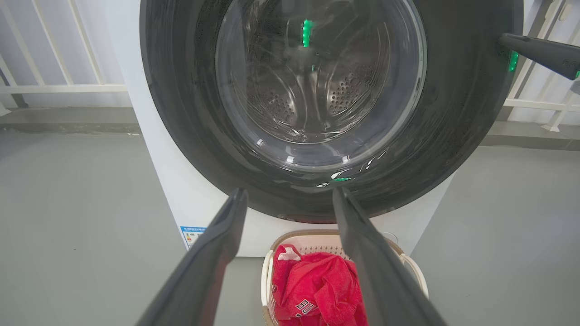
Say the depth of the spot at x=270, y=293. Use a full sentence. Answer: The distance between the camera and the spot at x=270, y=293 comes out to 40.3 cm.
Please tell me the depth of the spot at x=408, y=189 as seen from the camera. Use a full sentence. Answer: The range from the camera to the spot at x=408, y=189 is 38.3 cm.
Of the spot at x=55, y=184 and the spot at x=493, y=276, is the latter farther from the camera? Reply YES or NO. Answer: NO.
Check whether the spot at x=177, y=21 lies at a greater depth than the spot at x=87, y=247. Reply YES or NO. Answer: NO.
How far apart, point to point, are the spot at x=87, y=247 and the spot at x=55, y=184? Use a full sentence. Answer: The real-world distance between the spot at x=87, y=247 and the spot at x=55, y=184 is approximately 44.7 cm.
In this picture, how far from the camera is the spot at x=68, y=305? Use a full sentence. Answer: The camera is separated from the spot at x=68, y=305 by 48.0 cm.
